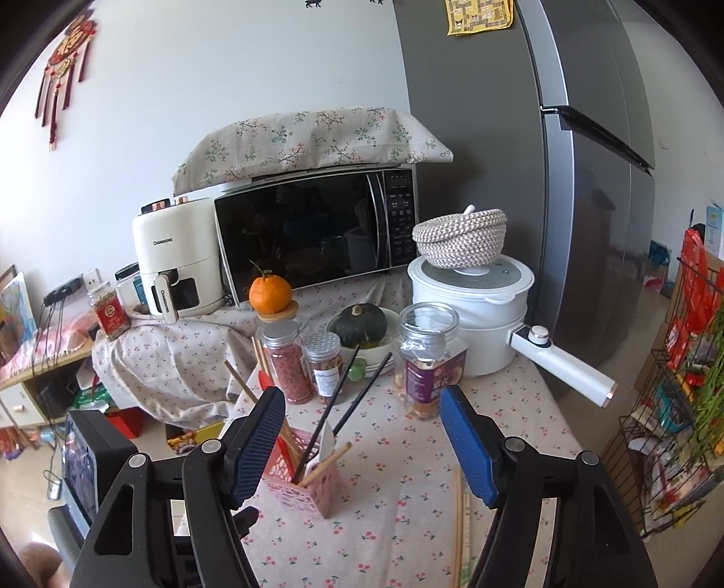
Prompt: Identify the one closer to the camera: point 529,301 or point 431,394.
Response: point 431,394

Prompt: Tell me which of point 453,369 and point 338,154 sits nearer to the lens.
Response: point 453,369

Prompt: Next, the distance between point 431,394 and point 428,120. A rough figure will do. Say it as you would aloud.
Response: eighty centimetres

Prompt: Out of point 428,120 and point 383,328, which one is the farther away?
Response: point 428,120

Prompt: Please verify whether the lens is less than 30 centimetres from point 342,152. Reply YES or NO.
Response: NO

